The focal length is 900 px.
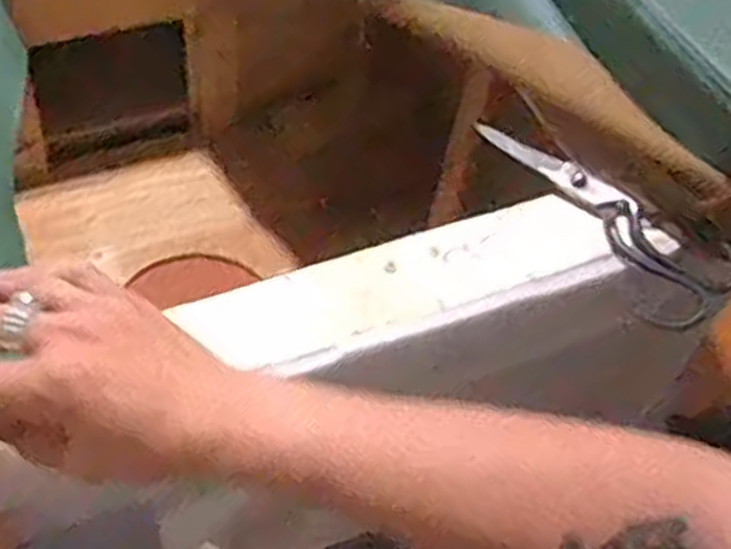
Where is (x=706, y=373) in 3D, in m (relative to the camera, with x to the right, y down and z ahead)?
(0.390, 0.114, 1.072)

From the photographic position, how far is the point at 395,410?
1.456 feet

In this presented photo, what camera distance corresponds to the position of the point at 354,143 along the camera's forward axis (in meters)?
1.158

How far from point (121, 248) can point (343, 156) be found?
1.011 ft

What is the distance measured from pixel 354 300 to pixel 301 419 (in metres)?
0.153

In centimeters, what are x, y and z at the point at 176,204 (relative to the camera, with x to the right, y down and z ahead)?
(-24.4, -8.9, 114.9)

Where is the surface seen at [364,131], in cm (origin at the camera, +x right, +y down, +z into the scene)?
(-0.1, -18.0, 114.1)

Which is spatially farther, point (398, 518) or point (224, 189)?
point (224, 189)

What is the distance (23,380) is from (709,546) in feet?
1.017

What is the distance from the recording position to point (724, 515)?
39.2 centimetres

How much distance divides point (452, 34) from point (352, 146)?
1.558 feet

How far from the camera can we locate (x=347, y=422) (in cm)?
43.8

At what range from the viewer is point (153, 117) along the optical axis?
1.193m

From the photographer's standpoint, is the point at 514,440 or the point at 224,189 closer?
the point at 514,440

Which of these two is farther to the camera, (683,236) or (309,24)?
(309,24)

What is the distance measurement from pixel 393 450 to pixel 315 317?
15.3 centimetres

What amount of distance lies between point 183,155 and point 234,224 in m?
0.138

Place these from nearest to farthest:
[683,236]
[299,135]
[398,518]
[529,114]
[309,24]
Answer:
[398,518] → [683,236] → [529,114] → [309,24] → [299,135]

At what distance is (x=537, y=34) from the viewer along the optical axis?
2.147ft

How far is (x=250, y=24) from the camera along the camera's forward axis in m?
1.079

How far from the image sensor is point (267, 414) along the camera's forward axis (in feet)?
1.419

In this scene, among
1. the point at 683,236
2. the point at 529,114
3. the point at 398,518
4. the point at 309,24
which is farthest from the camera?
the point at 309,24

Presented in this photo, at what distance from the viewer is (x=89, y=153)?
1.173m
